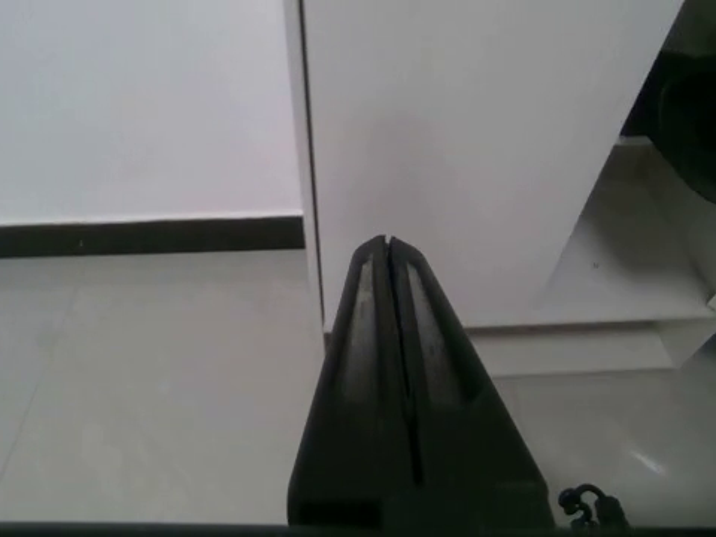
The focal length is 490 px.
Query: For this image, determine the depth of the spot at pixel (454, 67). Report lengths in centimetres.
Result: I'd say 24.8 centimetres.
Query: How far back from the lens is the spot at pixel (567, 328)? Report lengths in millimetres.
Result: Somewhere near 521 millimetres.
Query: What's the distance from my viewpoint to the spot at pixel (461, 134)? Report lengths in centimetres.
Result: It's 27.8 centimetres away.
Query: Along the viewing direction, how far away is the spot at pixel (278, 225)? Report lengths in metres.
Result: Looks like 0.577 metres.
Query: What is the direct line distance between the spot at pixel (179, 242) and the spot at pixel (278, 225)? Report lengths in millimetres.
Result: I'd say 124 millimetres.
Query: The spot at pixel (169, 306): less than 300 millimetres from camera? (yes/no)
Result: No.
